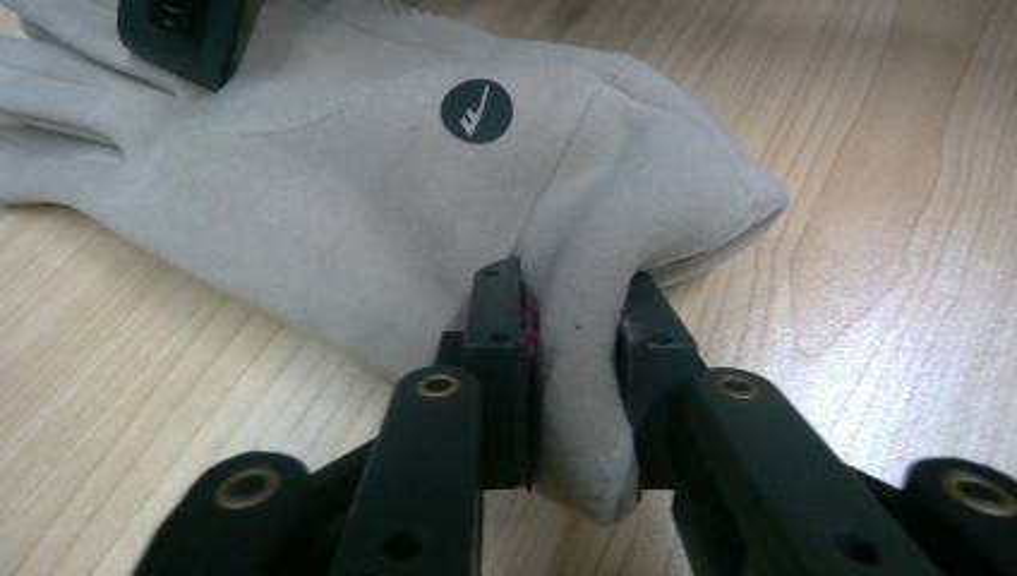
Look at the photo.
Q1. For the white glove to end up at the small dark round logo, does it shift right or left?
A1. right

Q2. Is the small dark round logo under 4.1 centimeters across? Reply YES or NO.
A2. YES

